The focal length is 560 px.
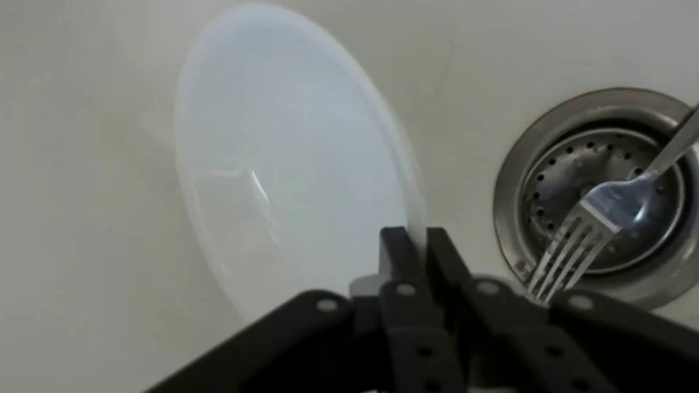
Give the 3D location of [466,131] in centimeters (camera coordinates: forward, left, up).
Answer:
(27.1, -5.5, 3.1)

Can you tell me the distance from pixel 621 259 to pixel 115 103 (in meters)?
0.259

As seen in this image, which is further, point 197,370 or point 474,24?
point 474,24

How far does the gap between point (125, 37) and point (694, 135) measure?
0.890 feet

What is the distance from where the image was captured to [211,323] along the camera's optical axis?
0.282m

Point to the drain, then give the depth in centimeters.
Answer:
[586,161], 27.9 centimeters

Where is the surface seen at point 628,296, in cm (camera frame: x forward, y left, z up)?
(28.3, -13.6, -4.9)

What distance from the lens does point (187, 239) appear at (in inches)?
10.90

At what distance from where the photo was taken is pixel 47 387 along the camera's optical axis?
0.289m

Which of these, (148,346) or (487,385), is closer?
(487,385)

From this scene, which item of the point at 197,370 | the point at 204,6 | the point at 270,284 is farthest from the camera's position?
the point at 204,6

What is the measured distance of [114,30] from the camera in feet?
0.866

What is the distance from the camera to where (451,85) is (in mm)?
267

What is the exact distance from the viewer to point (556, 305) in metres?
0.121

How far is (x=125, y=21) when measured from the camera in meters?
0.263

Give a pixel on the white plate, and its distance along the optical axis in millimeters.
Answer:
[295,161], 198 millimeters

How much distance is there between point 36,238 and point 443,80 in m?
0.219

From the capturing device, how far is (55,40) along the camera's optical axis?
0.869 ft

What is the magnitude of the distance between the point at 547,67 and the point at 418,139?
0.219ft
